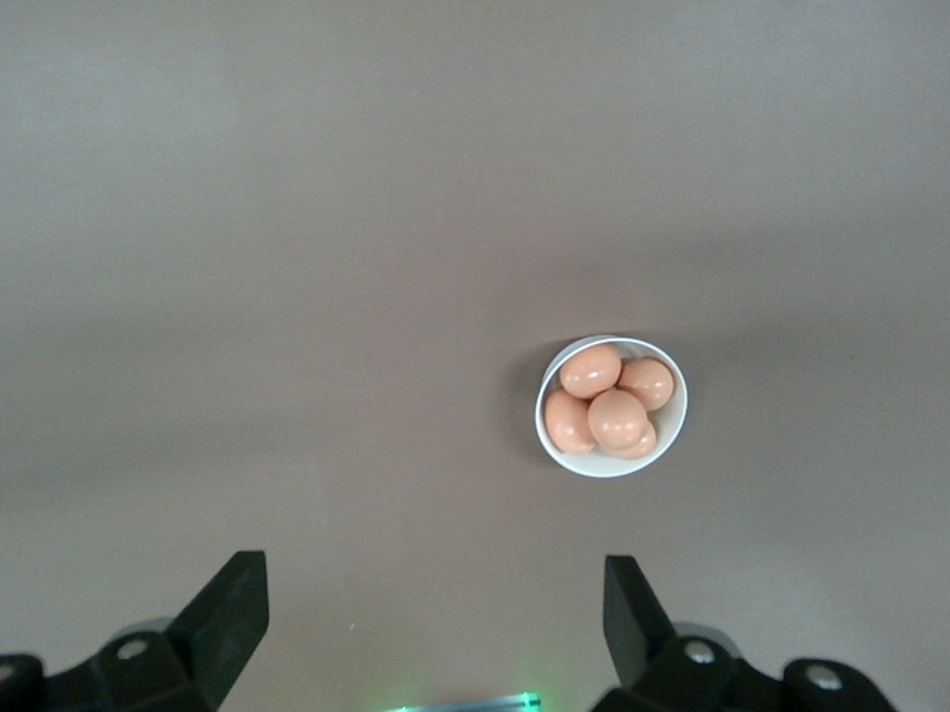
If a camera held a short fixed distance away must tile images to capture a whole object, which of the brown egg near (x=591, y=371) or the white bowl near (x=668, y=419) would need more tiles?
A. the white bowl B. the brown egg
Answer: A
From the point of view of a person staring straight into this camera, is the white bowl near (x=668, y=419) toward their right or left?
A. right B. left
Answer: B
